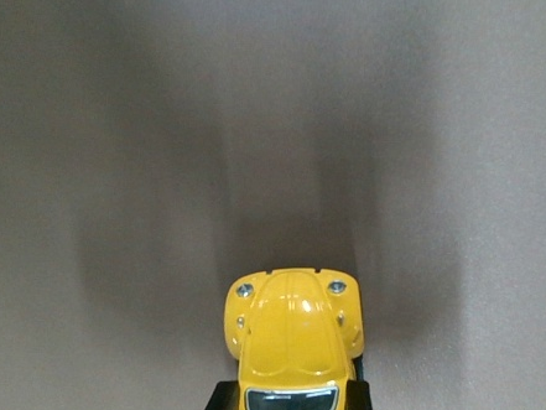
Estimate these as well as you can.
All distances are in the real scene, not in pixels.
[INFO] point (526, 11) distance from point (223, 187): 0.12 meters.
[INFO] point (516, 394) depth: 0.17 meters.
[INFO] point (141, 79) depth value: 0.18 meters.
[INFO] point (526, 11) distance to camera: 0.16 meters.
